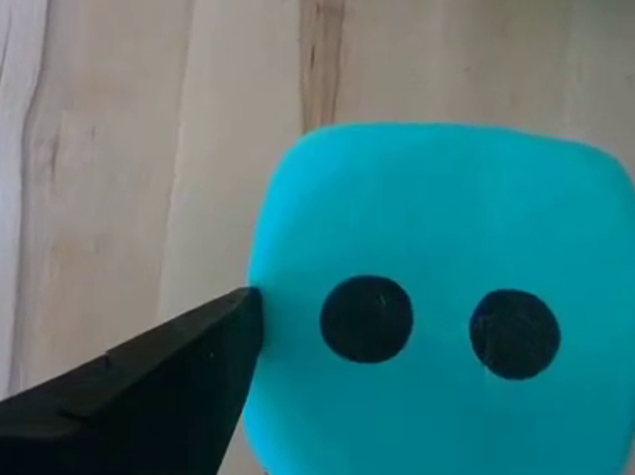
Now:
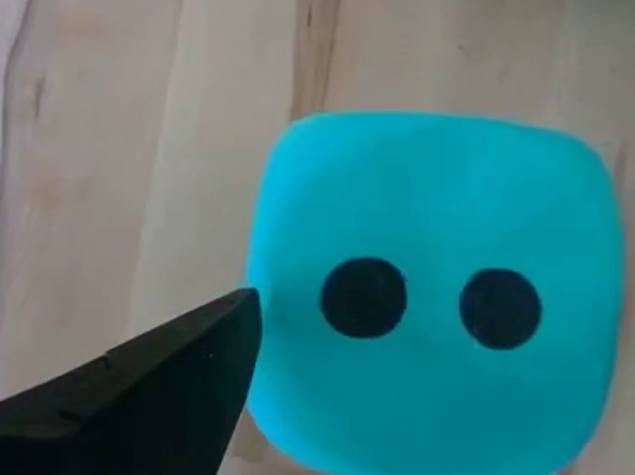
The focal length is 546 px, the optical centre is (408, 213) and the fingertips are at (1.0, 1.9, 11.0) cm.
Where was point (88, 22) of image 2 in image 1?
[98, 81]
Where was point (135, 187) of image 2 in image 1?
[150, 237]
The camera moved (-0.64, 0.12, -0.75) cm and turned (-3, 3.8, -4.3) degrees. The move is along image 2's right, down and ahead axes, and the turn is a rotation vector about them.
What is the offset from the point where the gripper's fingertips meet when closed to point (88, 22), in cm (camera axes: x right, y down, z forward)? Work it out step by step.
Match in image 1: (98, 81)
Lens distortion: small
Corrected for the turn = (98, 81) rotated by (3, -3.8, 4.3) degrees = (55, 18)
Disparity in x = 55 − 88 = -33 px
Pixels from centre = 55 − 408 = -353 px
Depth = (focal length × move right − pixels from centre × move ahead) / disparity = (546 × (-0.64) − (-353) × (-0.75)) / (-33) = (-349.44 − 264.75) / (-33) = -614.19 / (-33) = 18.6 cm
Right of the camera = (x − centre x) × depth / focal length = (88 − 408) × 18.6 / 546 = -10.9 cm
Down from the camera = (y − centre y) × depth / focal length = (22 − 213) × 18.6 / 546 = -6.5 cm
From the fingertips = (right, down, depth) − fingertips = (-10.9, -6.5, 18.6) − (1.0, 1.9, 11.0) = (-11.9, -8.4, 7.6) cm
Is that point where the fingertips would close? no
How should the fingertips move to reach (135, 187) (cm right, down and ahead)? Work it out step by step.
Match in image 1: (150, 237)
Lens distortion: small
Corrected for the turn = (150, 237) rotated by (3, -3.8, 4.3) degrees = (104, 187)
Disparity in x = 104 − 135 = -31 px
Pixels from centre = 104 − 408 = -304 px
Depth = (focal length × move right − pixels from centre × move ahead) / disparity = (546 × (-0.64) − (-304) × (-0.75)) / (-31) = (-349.44 − 228) / (-31) = -577.44 / (-31) = 18.6 cm
Right of the camera = (x − centre x) × depth / focal length = (135 − 408) × 18.6 / 546 = -9.3 cm
Down from the camera = (y − centre y) × depth / focal length = (187 − 213) × 18.6 / 546 = -0.9 cm
From the fingertips = (right, down, depth) − fingertips = (-9.3, -0.9, 18.6) − (1.0, 1.9, 11.0) = (-10.3, -2.8, 7.6) cm
Is that point where the fingertips would close? no
